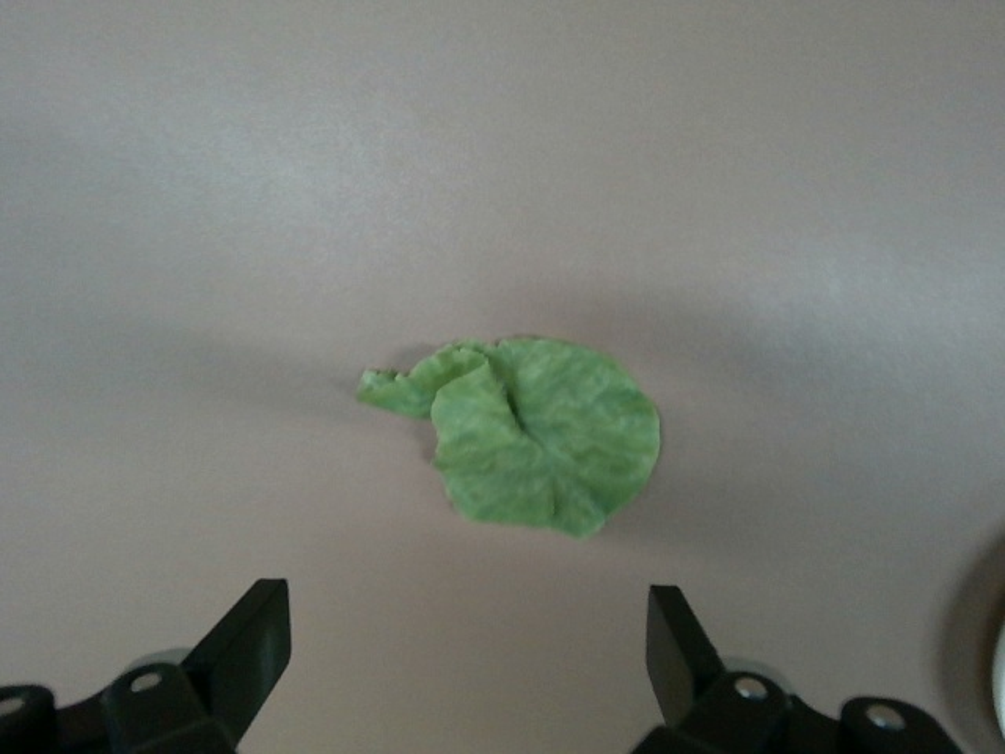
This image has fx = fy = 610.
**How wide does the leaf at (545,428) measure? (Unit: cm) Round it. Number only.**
10

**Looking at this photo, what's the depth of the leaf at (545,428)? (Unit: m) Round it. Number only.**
0.31

